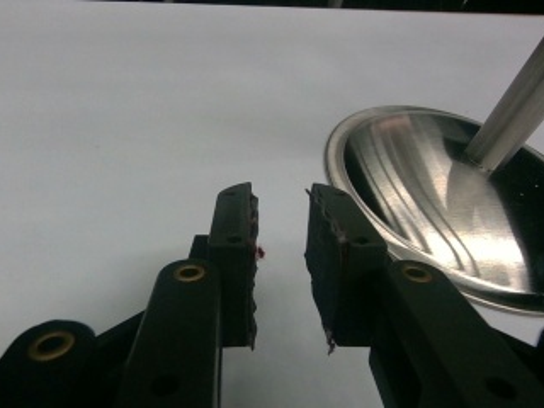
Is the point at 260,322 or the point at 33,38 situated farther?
the point at 33,38

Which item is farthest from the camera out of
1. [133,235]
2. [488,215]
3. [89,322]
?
[488,215]

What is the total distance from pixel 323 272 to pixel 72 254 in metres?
0.10

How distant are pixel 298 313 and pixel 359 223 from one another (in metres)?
0.06

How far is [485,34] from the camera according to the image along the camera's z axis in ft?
1.29

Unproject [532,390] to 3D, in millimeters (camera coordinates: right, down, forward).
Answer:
(33, 24, 49)

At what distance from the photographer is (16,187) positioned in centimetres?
14.7

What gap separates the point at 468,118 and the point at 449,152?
0.06m

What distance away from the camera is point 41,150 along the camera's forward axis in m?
0.17

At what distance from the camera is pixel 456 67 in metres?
0.32

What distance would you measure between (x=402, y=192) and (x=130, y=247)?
127mm

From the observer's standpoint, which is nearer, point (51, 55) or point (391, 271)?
point (391, 271)

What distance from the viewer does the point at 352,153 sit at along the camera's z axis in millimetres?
200

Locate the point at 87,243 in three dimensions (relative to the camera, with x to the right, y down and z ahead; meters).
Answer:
(-0.070, 0.015, 0.135)

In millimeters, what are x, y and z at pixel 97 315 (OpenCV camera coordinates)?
(-57, 37, 117)

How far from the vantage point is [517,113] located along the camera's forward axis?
165mm

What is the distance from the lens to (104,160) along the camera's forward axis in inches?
6.60

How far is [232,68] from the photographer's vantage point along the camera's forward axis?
0.25 m

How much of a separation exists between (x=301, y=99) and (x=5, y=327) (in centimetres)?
19.5

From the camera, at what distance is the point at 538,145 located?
248 millimetres

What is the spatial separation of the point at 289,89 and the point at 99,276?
0.17m

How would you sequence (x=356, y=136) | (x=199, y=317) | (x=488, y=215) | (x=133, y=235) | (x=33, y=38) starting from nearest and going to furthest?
(x=199, y=317), (x=133, y=235), (x=488, y=215), (x=356, y=136), (x=33, y=38)

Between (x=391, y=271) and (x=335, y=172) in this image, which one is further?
(x=335, y=172)
